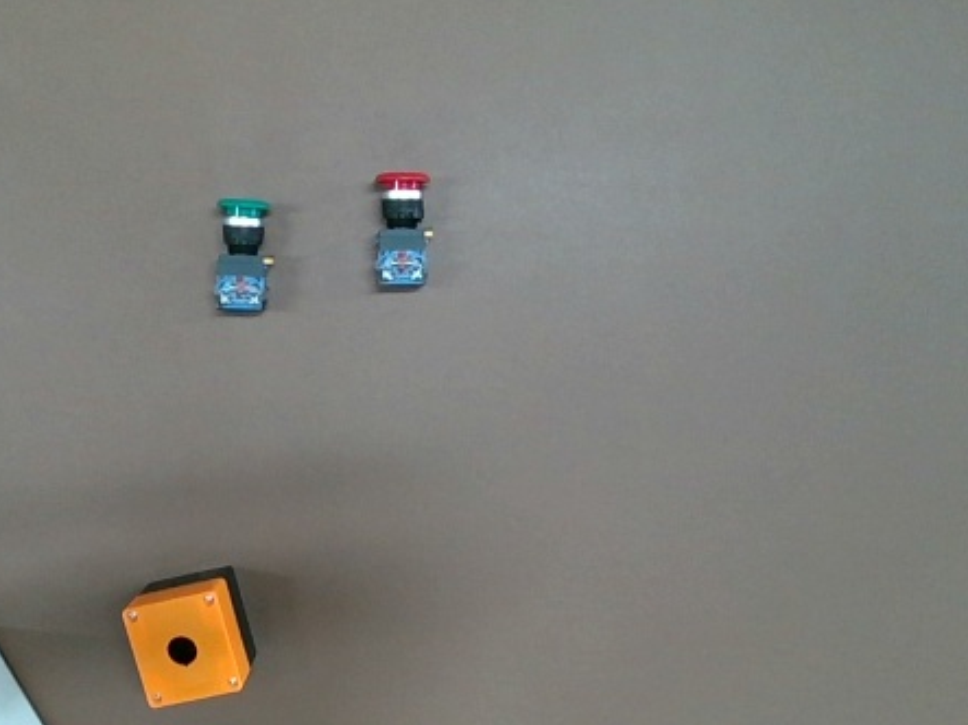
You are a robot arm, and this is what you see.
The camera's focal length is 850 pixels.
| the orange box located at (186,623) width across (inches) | 3.3 |
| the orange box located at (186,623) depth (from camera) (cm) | 61.1 |
